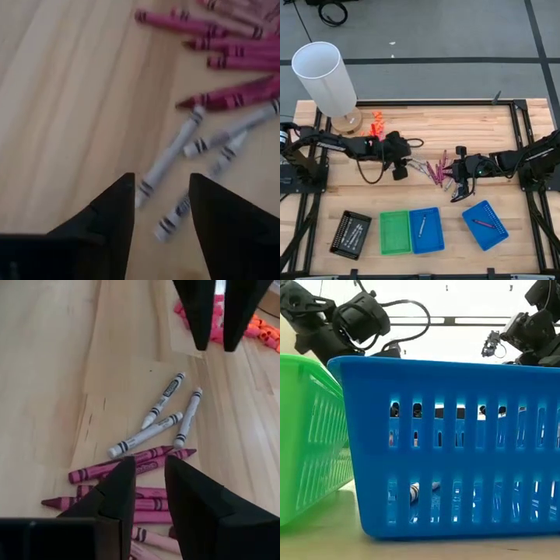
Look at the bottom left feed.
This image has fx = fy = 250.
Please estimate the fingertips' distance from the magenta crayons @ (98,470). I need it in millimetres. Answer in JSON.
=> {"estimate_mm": 83}
